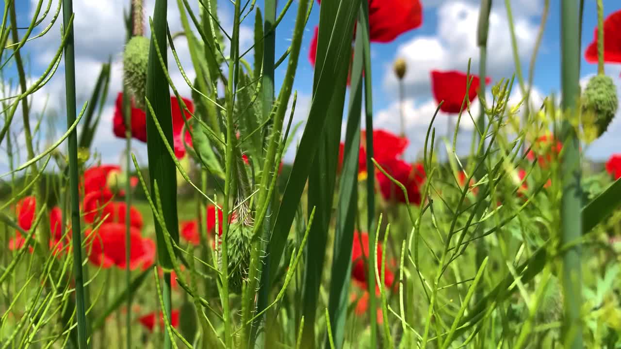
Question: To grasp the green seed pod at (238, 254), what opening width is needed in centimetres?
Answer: 0.9 centimetres.

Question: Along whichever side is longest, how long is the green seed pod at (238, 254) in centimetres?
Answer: 2.2 centimetres.

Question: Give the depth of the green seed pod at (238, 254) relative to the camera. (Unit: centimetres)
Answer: 21.1 centimetres.

